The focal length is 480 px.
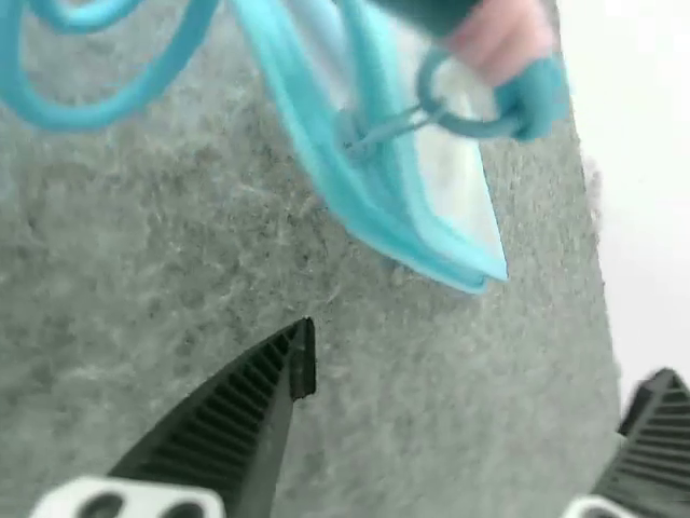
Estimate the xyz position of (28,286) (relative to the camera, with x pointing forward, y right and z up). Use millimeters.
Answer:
(177, -118, -10)

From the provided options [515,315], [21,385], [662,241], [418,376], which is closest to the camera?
[21,385]

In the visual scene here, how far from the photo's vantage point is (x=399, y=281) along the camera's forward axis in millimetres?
280

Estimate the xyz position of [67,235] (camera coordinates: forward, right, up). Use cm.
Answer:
(18.6, -10.9, 0.9)

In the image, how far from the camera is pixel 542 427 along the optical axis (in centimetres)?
34.1

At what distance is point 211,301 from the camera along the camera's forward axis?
21.4 centimetres

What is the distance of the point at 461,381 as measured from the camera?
0.980 ft

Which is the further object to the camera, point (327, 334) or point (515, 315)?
point (515, 315)

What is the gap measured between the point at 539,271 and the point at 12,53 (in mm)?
333

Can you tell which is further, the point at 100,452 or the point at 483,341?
the point at 483,341

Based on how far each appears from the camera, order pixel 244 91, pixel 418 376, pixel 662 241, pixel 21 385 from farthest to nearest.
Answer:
pixel 662 241, pixel 418 376, pixel 244 91, pixel 21 385

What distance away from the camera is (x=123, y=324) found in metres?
0.193

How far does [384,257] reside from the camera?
27.5 centimetres

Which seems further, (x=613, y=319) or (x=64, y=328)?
(x=613, y=319)

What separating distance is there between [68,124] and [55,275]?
0.060m

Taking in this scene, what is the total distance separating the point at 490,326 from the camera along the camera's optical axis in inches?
12.64

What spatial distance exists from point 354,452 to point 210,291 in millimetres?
109

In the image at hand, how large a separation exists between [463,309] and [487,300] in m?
0.025

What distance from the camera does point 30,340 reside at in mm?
175

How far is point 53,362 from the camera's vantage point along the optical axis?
0.178 metres

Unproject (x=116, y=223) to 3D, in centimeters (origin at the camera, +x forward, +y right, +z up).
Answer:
(19.6, -9.5, 1.4)

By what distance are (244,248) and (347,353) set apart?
76mm

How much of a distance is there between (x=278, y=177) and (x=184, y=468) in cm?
18.0
